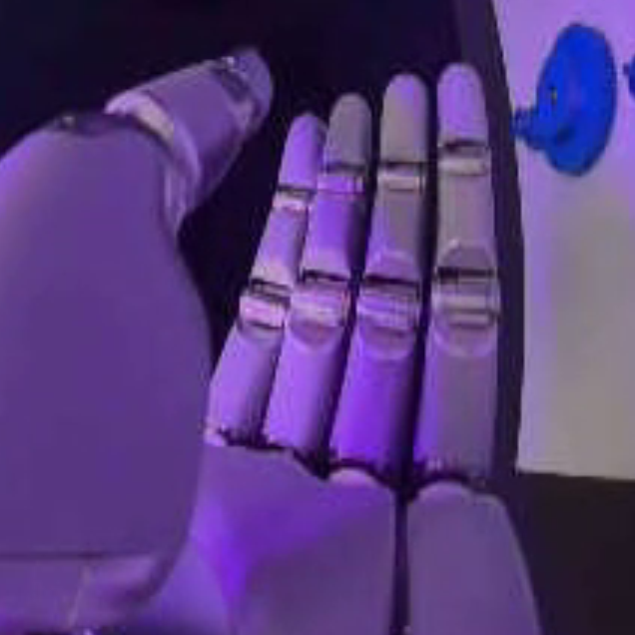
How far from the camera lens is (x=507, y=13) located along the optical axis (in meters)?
0.29

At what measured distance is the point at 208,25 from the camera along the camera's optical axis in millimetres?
748

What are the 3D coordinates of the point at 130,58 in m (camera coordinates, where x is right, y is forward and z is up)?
(-0.396, 0.742, 0.457)

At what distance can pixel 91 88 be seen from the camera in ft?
2.41

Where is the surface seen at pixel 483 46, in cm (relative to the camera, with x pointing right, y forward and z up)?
(17.6, 35.5, 19.6)

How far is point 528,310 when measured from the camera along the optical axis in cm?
26.3

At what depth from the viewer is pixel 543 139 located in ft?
0.71

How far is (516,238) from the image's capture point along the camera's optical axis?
289 mm

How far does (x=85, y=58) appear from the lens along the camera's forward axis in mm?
745

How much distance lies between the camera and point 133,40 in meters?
0.75

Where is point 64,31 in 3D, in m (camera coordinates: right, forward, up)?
(-0.607, 0.754, 0.568)

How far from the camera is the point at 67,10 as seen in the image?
0.76 meters
